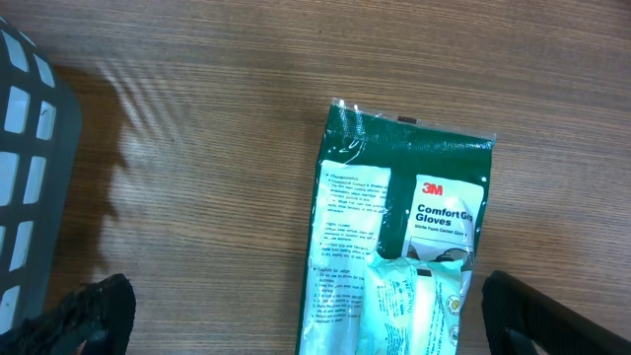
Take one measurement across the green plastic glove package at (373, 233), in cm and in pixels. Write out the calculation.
True size: about 13.0 cm
Opposite edges: (309, 225), (477, 246)
Size in pixels = sqrt((477 - 309)^2 + (246 - 225)^2) = 169 px
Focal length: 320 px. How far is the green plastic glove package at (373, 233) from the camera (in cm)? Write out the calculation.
Depth = focal length * true size / size in pixels = 320 * 13.0 / 169 = 24.6 cm
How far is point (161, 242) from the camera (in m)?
0.231
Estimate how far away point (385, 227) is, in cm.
23.5
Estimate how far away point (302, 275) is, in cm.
24.2
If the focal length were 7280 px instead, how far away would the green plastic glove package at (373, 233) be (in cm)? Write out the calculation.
Depth = focal length * true size / size in pixels = 7280 * 13.0 / 169 = 560.0 cm
